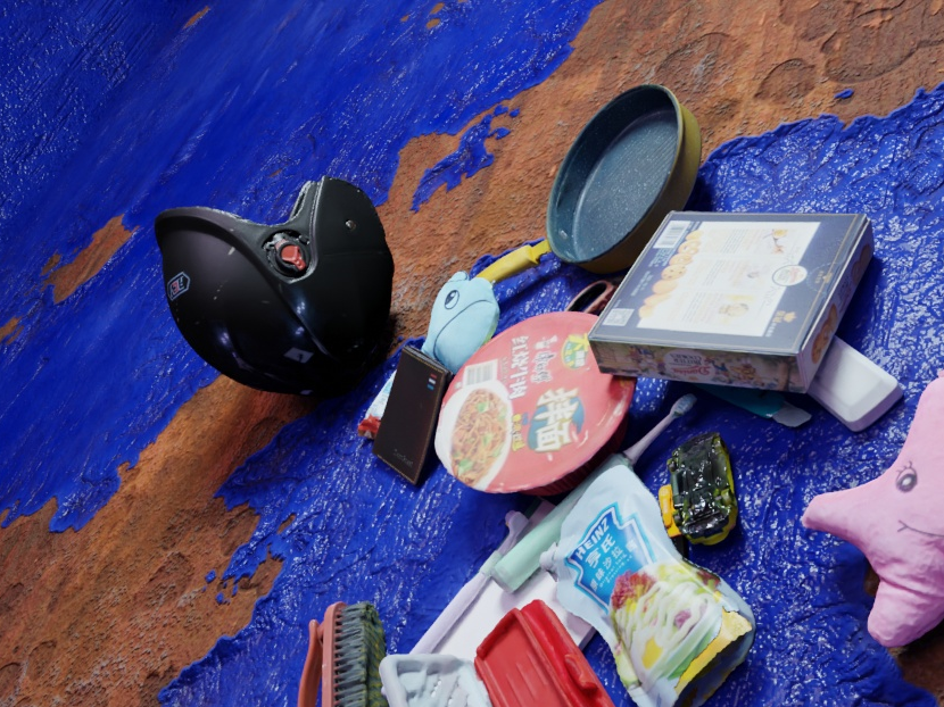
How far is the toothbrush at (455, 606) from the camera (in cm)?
87.9
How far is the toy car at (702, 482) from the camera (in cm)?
80.3
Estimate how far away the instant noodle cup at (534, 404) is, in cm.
92.3
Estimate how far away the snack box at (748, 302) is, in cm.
85.5
